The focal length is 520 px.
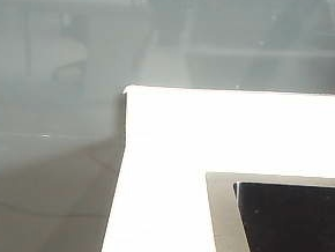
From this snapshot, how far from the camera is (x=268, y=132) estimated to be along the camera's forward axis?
2.070 feet

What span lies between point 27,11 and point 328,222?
1.305 ft

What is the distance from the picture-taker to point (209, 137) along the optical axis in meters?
0.634

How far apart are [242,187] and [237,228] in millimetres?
97

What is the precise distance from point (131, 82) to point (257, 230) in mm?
232

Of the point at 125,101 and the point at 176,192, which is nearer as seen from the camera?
the point at 176,192

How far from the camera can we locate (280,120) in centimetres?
62.7

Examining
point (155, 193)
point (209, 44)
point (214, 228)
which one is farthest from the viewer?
point (209, 44)

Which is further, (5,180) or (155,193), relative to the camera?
(5,180)

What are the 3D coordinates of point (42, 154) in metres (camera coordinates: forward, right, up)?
(0.649, -0.158, -0.035)

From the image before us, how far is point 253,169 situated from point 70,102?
0.774 feet

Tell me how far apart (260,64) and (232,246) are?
29.5 cm

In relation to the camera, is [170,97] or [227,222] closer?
[227,222]

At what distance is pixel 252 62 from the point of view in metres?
0.624

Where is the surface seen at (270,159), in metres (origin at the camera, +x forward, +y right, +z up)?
(0.583, 0.112, -0.036)

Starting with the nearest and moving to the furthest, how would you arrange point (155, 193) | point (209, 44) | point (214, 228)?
point (214, 228) → point (155, 193) → point (209, 44)

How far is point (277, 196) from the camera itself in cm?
50.8

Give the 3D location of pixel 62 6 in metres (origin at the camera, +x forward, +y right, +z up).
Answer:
(0.604, -0.120, 0.136)

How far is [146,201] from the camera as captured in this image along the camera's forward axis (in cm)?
45.1

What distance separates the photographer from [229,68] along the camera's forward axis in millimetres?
626

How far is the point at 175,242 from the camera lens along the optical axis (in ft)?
1.261

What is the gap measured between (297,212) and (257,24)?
0.221 metres

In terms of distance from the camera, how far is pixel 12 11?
0.604 meters
